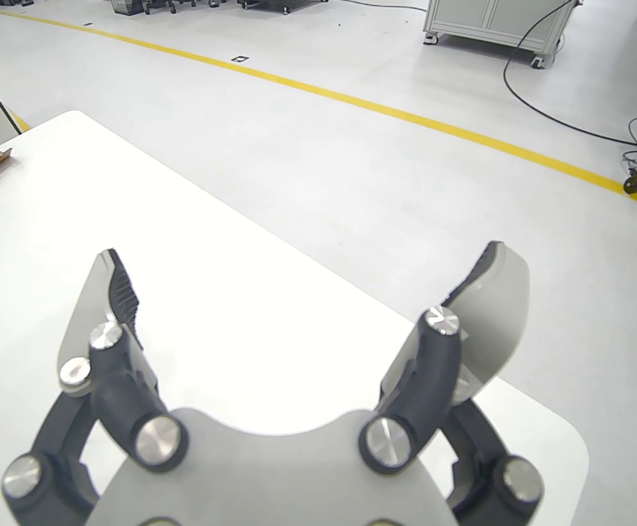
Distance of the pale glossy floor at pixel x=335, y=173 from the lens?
4.6 feet
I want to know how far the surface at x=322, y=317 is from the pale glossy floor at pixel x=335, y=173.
3.9 feet
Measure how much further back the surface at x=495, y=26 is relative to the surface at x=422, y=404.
5.7 feet
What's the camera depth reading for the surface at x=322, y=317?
1.1 feet
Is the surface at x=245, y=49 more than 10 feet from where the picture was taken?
no
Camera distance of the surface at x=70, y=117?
1.9 feet
